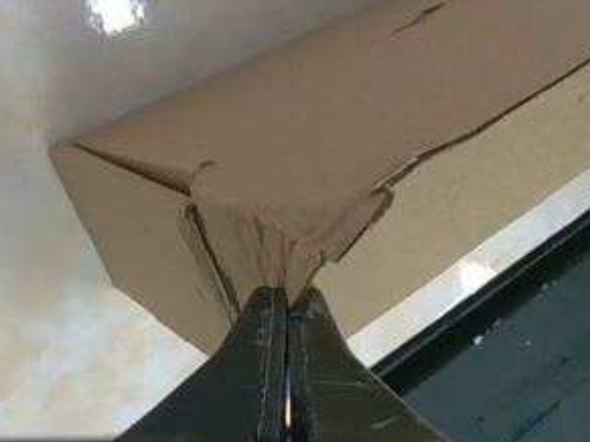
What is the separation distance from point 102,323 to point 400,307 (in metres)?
0.128

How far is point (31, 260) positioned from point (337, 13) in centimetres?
13.6

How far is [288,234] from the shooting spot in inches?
5.51

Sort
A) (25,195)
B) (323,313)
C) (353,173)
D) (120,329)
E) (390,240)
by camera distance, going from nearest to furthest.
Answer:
(323,313), (353,173), (390,240), (25,195), (120,329)

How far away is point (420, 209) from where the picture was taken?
19.2 centimetres

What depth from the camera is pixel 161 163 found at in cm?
18.6

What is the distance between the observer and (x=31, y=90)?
0.752 ft

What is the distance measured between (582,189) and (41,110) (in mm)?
260

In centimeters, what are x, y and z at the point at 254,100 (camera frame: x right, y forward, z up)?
(-1.1, 21.3, 3.3)

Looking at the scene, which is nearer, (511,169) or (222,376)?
(222,376)

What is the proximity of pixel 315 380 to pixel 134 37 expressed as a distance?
17.2 centimetres

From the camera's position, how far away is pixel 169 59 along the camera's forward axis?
25.1 cm

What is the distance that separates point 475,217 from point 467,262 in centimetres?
14.5

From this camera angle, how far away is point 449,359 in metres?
0.349

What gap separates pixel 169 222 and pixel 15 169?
0.074 meters

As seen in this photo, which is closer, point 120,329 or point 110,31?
point 110,31

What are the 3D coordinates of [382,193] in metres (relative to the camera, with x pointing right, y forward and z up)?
(0.016, 0.144, 0.005)

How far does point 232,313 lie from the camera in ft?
0.570

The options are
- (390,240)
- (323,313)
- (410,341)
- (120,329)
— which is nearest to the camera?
(323,313)

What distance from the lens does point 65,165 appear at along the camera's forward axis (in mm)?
228

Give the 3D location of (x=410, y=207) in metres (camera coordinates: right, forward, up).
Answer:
(0.028, 0.190, 0.003)

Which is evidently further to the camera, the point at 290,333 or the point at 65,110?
the point at 65,110

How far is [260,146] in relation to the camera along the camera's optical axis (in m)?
0.175
